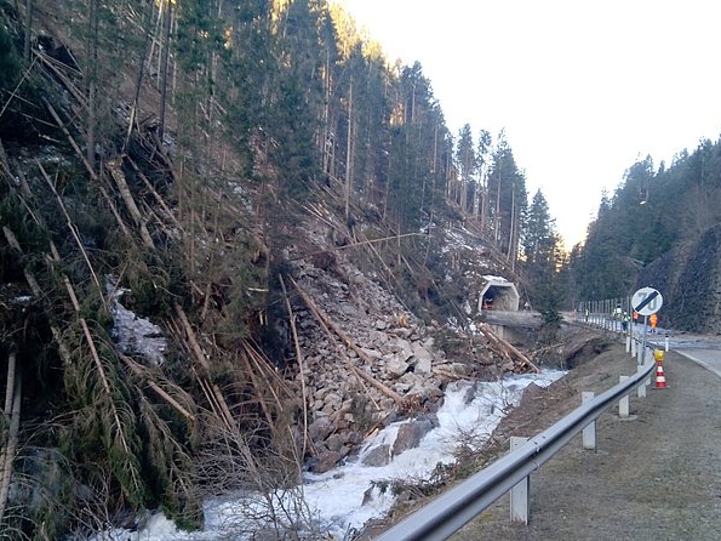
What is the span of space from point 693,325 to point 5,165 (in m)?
46.1

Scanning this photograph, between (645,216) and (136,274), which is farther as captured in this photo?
(645,216)

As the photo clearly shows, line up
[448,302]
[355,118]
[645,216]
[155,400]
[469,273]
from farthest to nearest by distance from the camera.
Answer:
[645,216] → [469,273] → [355,118] → [448,302] → [155,400]

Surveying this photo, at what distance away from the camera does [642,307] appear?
1346 cm

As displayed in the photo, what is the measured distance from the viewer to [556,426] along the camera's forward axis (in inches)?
220

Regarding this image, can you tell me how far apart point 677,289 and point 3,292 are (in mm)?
52523

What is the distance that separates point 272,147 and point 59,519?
14336 millimetres

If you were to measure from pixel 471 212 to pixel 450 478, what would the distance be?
73664mm

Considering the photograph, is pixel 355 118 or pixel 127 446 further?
pixel 355 118

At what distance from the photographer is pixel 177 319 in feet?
51.2

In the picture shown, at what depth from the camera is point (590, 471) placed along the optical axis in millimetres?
6351

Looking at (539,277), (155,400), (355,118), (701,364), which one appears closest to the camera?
(155,400)

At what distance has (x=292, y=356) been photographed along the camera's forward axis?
1965 cm

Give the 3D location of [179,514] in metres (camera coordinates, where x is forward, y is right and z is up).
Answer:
(10.25, -3.00, -4.05)

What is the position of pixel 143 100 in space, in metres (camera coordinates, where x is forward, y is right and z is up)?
(23.63, -8.31, 6.52)

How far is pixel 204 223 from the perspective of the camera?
56.8 feet

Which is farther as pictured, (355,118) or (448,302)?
(355,118)

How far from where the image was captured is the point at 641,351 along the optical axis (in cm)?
1592

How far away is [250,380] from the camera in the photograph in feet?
52.9

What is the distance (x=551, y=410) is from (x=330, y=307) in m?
11.9

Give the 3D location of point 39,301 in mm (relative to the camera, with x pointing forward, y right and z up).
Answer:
(11248, -5857, -563)

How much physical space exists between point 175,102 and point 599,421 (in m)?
14.8

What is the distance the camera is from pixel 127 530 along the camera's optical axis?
10122 mm
